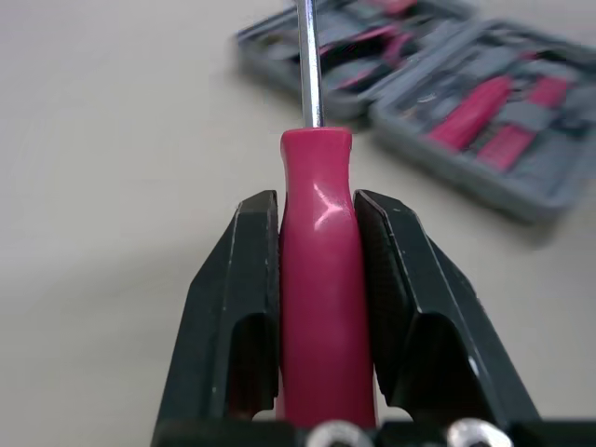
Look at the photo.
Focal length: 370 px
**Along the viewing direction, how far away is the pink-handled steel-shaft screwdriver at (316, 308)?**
about 0.070 m

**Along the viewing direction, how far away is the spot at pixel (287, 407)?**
about 0.066 m

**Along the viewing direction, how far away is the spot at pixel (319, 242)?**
about 0.077 m

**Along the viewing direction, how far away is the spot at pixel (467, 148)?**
about 0.216 m

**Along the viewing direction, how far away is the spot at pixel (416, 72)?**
about 0.243 m

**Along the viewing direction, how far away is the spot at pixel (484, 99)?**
about 0.238 m

